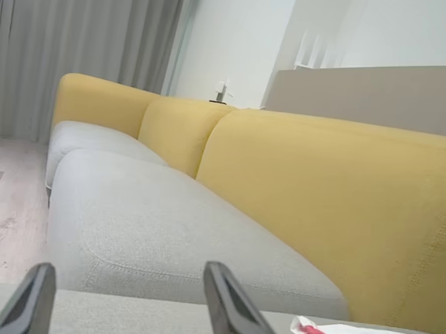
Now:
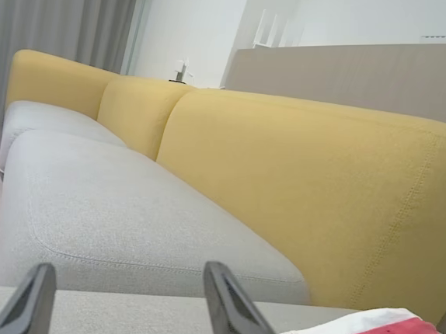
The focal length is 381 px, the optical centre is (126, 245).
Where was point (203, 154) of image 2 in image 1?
[243, 173]
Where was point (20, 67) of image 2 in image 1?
[66, 89]
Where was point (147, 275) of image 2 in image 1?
[189, 286]
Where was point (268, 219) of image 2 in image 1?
[307, 237]
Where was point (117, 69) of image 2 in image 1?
[158, 90]
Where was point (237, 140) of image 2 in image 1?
[277, 160]
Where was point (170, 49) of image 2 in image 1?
[211, 70]
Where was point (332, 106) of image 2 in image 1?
[373, 128]
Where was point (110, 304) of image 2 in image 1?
[159, 309]
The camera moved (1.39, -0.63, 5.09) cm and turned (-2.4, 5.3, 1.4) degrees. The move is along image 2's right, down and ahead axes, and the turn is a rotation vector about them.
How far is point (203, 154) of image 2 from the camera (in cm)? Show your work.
Same point in image 1: (243, 173)
Lens distortion: small
With the camera's turn undone = (243, 173) rotated by (2.4, -5.3, -1.4) degrees = (204, 156)
Disparity in y = 156 - 154 = 2 px, too small to triangulate
Estimated depth ≈ 127.3 cm
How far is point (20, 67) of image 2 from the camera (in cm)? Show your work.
Same point in image 1: (66, 89)
Lens distortion: small
With the camera's turn undone = (66, 89) rotated by (2.4, -5.3, -1.4) degrees = (24, 69)
Disparity in x = 24 - 20 = 4 px, too small to triangulate
Estimated depth ≈ 245.1 cm
